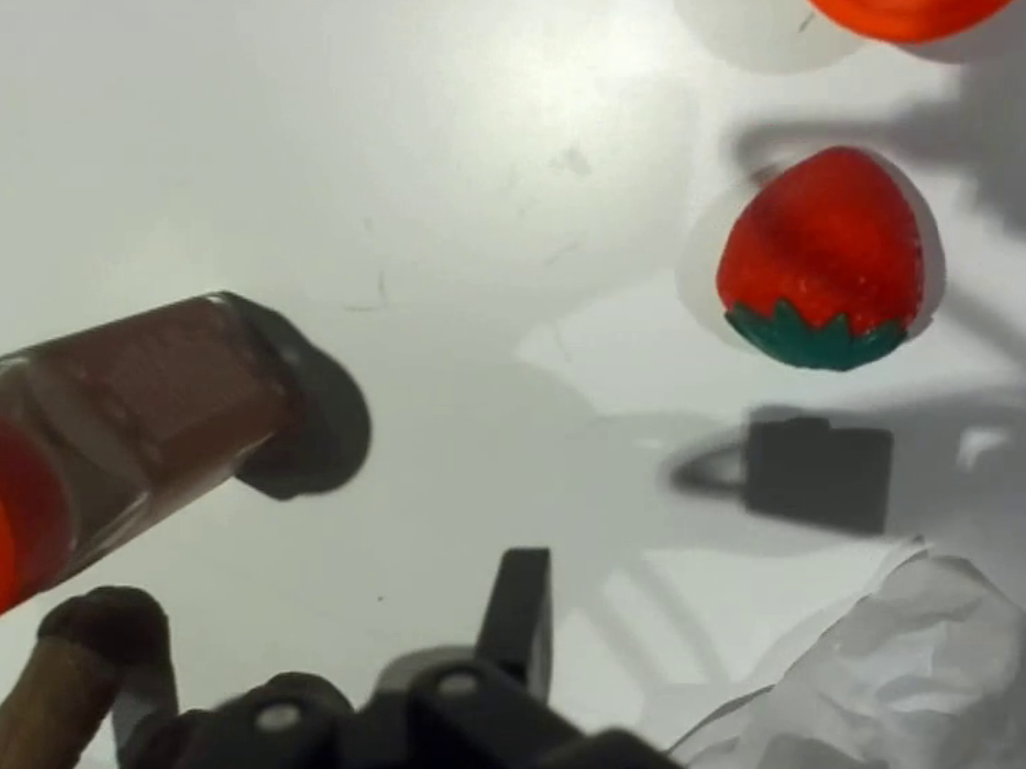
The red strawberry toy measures 2 in across.
